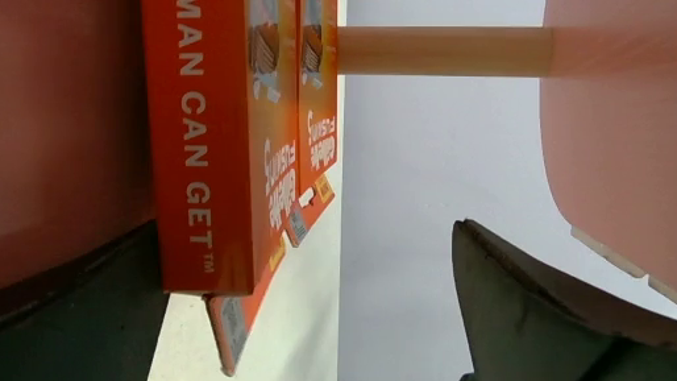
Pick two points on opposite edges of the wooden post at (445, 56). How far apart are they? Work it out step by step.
Real size ≈ 2.7 cm
Endpoints: (445, 28), (445, 74)
Size in the image = 74 - 28 = 46 px
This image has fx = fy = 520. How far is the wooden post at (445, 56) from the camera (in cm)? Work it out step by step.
Depth = focal length × real size / size in the image = 520 × 2.7 / 46 = 30.5 cm
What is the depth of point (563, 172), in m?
0.262
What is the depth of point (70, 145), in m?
0.126
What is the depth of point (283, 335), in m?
0.431
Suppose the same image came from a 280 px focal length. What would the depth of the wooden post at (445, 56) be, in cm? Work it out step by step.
Depth = focal length × real size / size in the image = 280 × 2.7 / 46 = 16.4 cm
